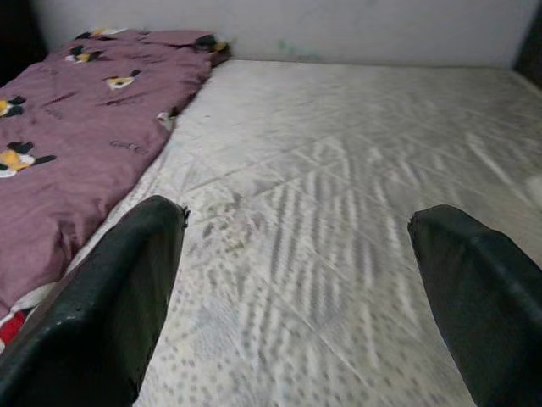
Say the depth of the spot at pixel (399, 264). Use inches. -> 22.2 inches
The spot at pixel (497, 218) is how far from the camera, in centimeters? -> 65.3 centimeters
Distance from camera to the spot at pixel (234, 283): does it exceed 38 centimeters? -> yes
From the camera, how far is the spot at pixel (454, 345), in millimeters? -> 82 millimeters
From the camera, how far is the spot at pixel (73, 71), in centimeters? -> 114.6 centimeters
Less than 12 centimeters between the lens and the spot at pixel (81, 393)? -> yes
